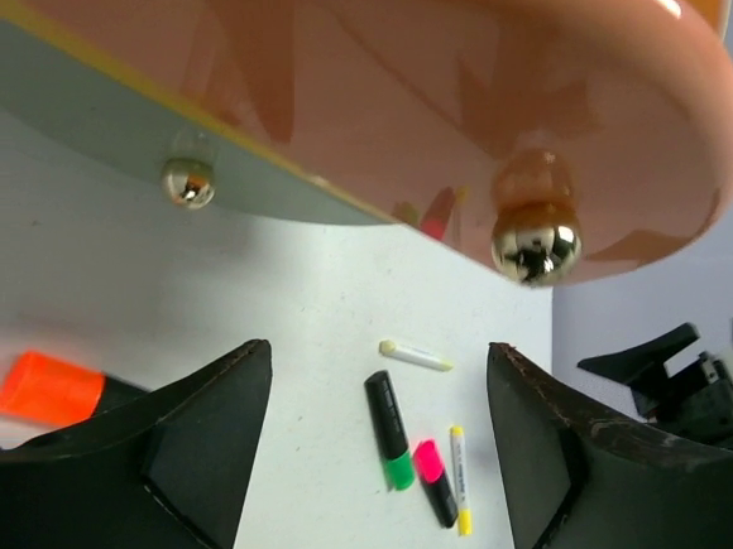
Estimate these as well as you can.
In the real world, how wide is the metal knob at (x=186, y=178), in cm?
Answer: The real width of the metal knob at (x=186, y=178) is roughly 2.1 cm.
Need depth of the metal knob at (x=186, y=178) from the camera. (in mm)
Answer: The metal knob at (x=186, y=178) appears at a camera distance of 210 mm.
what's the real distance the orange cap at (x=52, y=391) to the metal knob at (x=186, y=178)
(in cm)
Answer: The orange cap at (x=52, y=391) and the metal knob at (x=186, y=178) sit about 10.6 cm from each other.
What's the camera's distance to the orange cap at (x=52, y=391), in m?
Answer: From the viewpoint of this photo, the orange cap at (x=52, y=391) is 0.207 m away.
